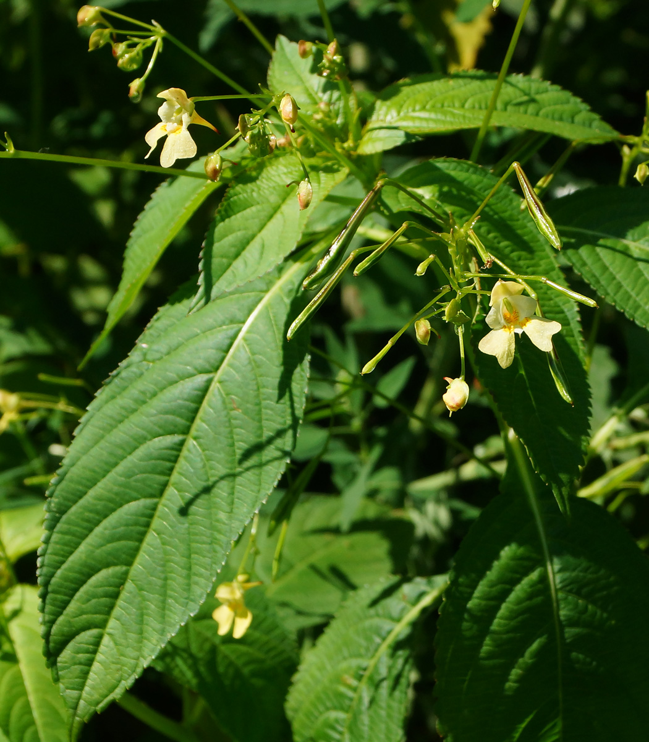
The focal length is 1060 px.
What's the distance to the drooping flower at (514, 323) from the camera position? Answer in centimeters.

15.5 cm

From this photo, how wide is the drooping flower at (514, 323)? Answer in centimeters.

1.0 cm

i need the depth for the elongated seed capsule at (342, 240)
Answer in centimeters.

15.3 cm

Determine the length of the elongated seed capsule at (342, 240). Answer in centimeters.

1.9 cm

Tell me the width of the green leaf at (165, 481) in the real world. Answer in centimeters.

3.1 cm

Distance from the green leaf at (165, 481) to the drooping flower at (514, 323)? Answer in centimeters.

6.2 cm

Judging by the image, how wide do you think the green seed pod at (538, 209) is? Answer in centimeters.

0.2 cm

what is distance between the green seed pod at (538, 209) and the elongated seed capsule at (342, 240)
Answer in centimeters.

3.0 cm

